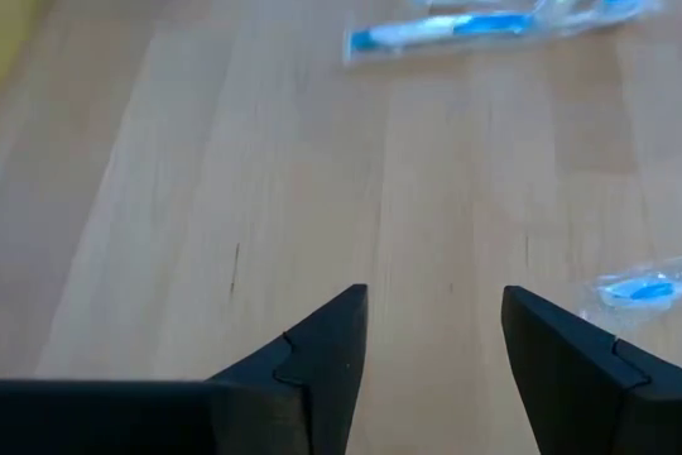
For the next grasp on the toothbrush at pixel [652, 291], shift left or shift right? right
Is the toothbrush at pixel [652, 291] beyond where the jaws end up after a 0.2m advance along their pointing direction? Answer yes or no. No
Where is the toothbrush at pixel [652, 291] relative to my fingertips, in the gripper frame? Right: 0.115m, down: 0.040m, forward: 0.081m
